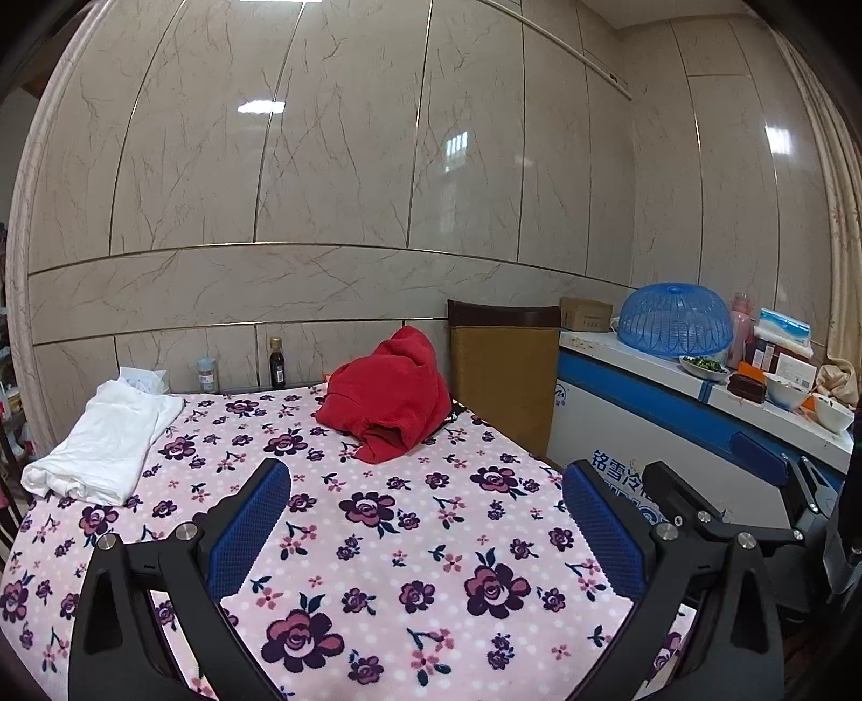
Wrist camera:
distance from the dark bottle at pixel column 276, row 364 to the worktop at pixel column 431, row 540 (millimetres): 584
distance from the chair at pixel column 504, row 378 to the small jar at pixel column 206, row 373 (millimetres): 847
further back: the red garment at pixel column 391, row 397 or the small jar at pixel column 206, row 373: small jar
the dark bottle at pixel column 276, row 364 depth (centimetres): 75.9
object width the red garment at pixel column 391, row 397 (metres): 0.214
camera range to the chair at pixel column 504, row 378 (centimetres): 101.7
